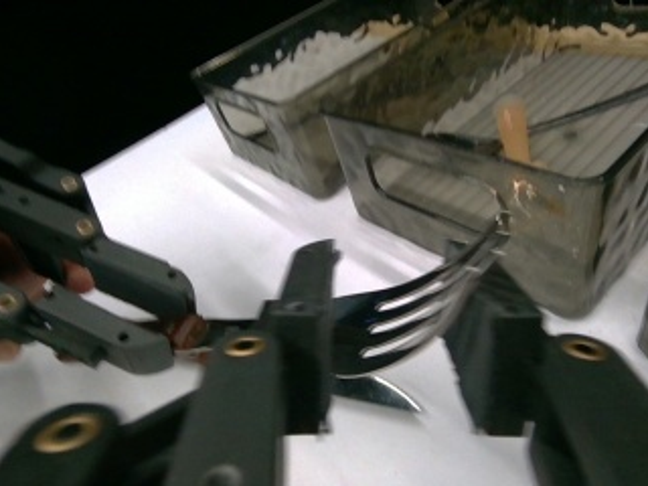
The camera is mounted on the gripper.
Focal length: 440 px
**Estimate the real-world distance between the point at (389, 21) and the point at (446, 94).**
about 20 centimeters

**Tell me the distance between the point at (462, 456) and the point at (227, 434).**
about 14 centimeters

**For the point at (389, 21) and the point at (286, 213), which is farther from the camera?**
the point at (389, 21)

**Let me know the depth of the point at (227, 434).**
about 5 centimeters

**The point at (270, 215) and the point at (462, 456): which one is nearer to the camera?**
the point at (462, 456)

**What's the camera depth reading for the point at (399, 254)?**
about 25 centimeters

